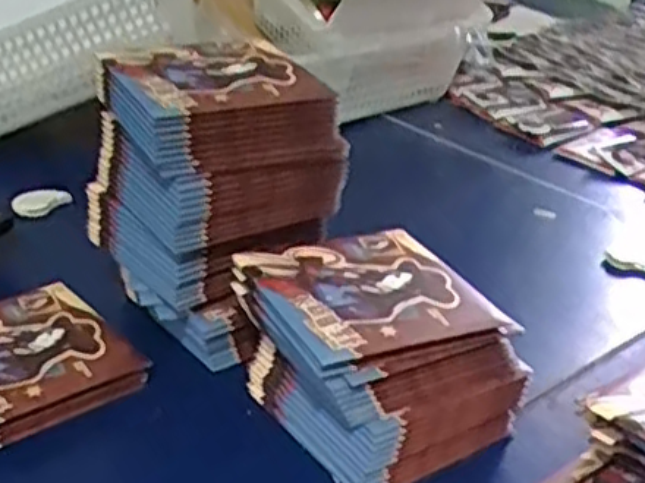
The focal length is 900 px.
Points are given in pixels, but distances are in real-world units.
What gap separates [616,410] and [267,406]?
20.4cm

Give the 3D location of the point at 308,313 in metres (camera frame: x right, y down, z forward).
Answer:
(-0.007, 0.038, 0.477)

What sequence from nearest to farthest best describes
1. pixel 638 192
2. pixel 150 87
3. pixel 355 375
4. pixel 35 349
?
pixel 355 375
pixel 150 87
pixel 35 349
pixel 638 192

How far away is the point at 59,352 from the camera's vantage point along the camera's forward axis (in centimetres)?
56.8

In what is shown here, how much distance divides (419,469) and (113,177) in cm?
27.3

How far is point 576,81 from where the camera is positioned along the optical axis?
1.18m

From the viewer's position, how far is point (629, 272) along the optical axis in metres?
0.76

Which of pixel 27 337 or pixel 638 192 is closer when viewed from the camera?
pixel 27 337

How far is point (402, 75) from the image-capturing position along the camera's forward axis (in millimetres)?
1058

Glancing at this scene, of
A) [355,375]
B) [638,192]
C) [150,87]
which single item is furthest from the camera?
[638,192]

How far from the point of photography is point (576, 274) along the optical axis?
0.75 meters

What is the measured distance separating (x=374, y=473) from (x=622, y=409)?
14.0 centimetres

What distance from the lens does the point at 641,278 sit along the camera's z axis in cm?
76.0

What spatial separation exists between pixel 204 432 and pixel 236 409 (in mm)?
25

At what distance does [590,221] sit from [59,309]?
48.1cm

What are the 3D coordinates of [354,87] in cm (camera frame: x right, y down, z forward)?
(3.5, -17.2, 99.8)

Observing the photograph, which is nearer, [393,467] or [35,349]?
[393,467]

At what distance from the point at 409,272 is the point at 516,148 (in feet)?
1.72

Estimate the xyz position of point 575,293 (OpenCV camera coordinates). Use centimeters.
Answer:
(20.6, 4.2, 73.8)

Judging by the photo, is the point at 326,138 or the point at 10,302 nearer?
the point at 326,138

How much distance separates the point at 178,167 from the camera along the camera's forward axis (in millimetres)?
514

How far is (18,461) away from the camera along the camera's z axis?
0.53 metres

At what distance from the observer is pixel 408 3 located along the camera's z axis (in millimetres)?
978
